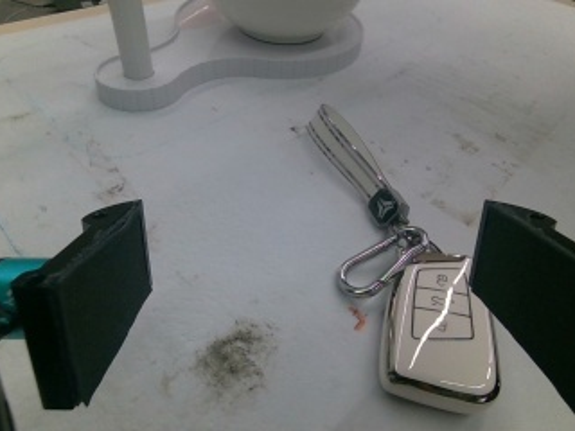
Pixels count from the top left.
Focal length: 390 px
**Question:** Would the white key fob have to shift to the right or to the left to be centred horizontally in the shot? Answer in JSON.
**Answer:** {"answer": "left"}

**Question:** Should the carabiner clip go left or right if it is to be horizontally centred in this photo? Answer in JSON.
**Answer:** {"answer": "left"}

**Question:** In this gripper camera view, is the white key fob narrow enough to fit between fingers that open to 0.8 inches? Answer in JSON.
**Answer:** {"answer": false}

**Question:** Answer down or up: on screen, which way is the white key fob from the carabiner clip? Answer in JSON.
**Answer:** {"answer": "down"}

